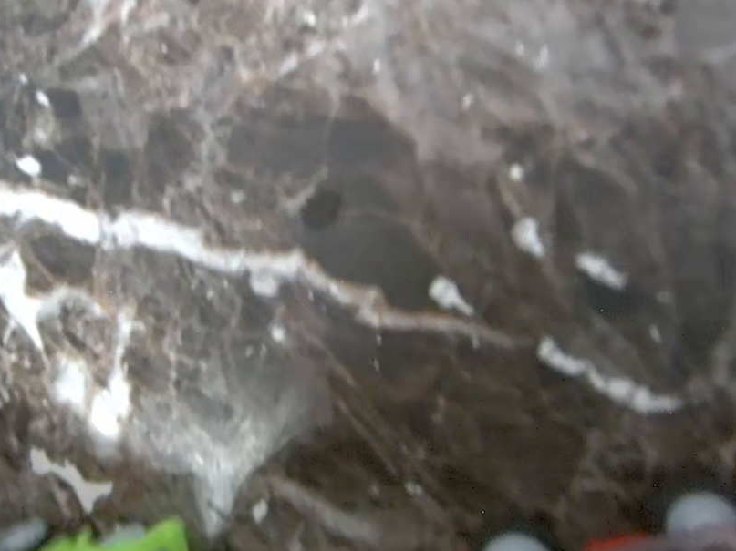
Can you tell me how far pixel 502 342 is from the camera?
0.094 m

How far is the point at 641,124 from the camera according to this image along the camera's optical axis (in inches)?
3.46

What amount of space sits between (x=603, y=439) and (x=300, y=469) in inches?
1.72

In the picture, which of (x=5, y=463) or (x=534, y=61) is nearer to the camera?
(x=534, y=61)

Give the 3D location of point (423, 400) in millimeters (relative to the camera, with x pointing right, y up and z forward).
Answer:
(7, -17, 97)

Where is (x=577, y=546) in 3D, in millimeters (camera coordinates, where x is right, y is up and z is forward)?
(28, -35, 96)

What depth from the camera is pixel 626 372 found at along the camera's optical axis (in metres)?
0.092

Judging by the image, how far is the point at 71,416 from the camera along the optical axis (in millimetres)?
108

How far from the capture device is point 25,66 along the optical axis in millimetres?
100

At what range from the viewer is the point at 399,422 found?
0.098 m

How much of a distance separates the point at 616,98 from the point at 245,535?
8.3cm

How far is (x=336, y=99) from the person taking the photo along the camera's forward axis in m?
0.093

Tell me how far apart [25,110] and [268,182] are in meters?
0.049

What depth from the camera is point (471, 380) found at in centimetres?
9.6

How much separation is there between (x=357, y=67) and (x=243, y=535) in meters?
0.074

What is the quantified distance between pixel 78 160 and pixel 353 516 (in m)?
0.073

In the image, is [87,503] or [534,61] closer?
[534,61]

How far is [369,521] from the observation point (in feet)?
0.331

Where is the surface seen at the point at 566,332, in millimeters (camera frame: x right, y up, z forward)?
(26, -7, 93)

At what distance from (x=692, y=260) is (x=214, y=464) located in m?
0.075
